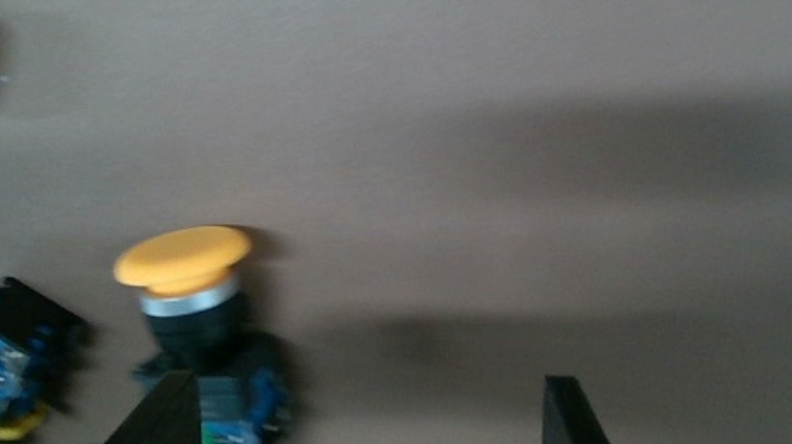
- If you measured the yellow button located at (174,264) with a tape, what would you get along its longest side (cm)? Reply in plain English.
- The longest measurement of the yellow button located at (174,264) is around 3.9cm.
